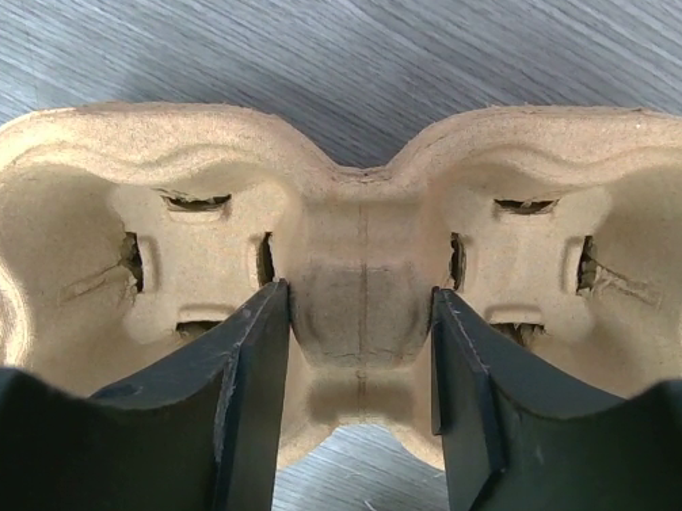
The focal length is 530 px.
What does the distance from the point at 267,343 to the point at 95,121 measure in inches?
2.78

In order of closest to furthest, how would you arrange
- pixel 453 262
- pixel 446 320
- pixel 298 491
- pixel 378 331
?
pixel 446 320
pixel 378 331
pixel 453 262
pixel 298 491

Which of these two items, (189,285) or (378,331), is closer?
(378,331)

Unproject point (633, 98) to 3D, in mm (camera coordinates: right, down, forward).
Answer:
(108, -58, 186)

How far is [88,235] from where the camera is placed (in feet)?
0.537

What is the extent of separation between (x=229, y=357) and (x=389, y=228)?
5.7cm

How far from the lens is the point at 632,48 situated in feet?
0.595

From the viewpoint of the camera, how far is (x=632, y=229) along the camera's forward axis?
159mm

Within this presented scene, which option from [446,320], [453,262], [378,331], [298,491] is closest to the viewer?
[446,320]

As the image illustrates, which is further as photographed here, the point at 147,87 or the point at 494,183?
the point at 147,87

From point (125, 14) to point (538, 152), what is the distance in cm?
14.8

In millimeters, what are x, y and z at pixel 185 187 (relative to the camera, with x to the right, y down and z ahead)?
(-42, -19, 147)

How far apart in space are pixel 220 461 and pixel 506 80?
16.2 cm

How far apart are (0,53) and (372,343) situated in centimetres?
16.6

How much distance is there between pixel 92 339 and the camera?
0.554 ft

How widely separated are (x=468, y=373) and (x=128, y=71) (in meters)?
0.165

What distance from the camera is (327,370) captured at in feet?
0.486

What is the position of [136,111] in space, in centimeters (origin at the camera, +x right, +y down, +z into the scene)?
(-4.9, -3.5, 13.0)

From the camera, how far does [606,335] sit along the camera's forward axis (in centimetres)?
17.0

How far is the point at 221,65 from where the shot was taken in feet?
0.618

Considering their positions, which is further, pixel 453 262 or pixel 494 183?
pixel 453 262

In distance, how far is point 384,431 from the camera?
0.232 m

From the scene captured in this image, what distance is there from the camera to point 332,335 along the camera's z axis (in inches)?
5.59
